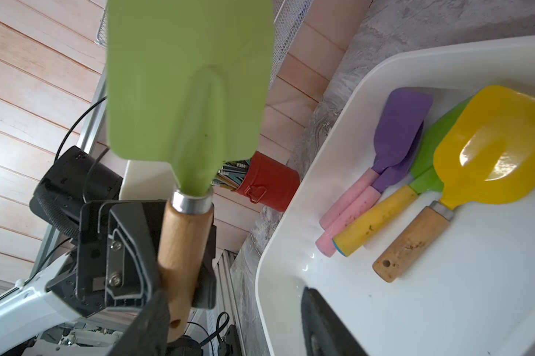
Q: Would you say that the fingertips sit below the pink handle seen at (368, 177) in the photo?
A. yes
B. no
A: A.
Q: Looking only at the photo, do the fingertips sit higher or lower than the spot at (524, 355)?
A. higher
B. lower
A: A.
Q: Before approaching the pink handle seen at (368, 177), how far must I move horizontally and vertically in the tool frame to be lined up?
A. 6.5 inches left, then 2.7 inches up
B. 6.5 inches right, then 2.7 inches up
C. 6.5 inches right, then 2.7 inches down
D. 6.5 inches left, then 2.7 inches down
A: C.
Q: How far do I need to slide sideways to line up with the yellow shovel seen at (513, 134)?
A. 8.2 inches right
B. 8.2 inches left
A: A.
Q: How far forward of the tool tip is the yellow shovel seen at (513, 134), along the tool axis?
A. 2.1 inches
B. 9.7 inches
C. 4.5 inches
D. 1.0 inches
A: C.
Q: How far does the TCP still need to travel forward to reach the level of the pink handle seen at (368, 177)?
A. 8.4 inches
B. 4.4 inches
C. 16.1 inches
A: A.
